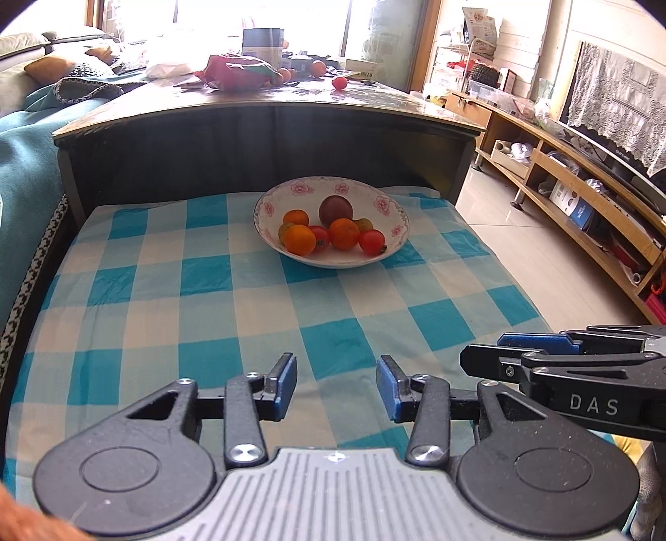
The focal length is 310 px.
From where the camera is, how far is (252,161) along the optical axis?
1.207 feet

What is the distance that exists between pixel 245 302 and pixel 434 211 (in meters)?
0.302

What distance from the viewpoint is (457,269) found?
0.350 m

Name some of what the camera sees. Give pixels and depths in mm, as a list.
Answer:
- fruits (333, 231): 321 mm
- dark raised tabletop (267, 104): 311 mm
- floral-rimmed bowl (387, 204): 378 mm

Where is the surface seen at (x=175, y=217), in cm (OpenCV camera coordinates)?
(-20.2, -8.9, 35.0)

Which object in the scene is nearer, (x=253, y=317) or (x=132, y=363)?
(x=132, y=363)

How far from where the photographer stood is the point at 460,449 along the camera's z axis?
0.202m

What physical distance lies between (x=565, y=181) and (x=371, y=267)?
108.0 centimetres

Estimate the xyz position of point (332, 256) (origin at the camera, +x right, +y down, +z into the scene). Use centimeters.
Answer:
(-0.3, -3.4, 32.9)

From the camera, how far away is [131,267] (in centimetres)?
28.7

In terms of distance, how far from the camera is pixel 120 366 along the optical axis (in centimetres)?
21.0

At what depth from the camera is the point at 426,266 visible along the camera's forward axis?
34.7 centimetres

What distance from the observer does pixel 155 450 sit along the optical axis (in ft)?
0.178

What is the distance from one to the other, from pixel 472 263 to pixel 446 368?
0.544 feet

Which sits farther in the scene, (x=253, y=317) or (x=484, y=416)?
(x=253, y=317)

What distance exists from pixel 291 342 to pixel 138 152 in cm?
30.6

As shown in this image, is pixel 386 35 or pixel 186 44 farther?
pixel 386 35

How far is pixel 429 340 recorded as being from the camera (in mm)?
274
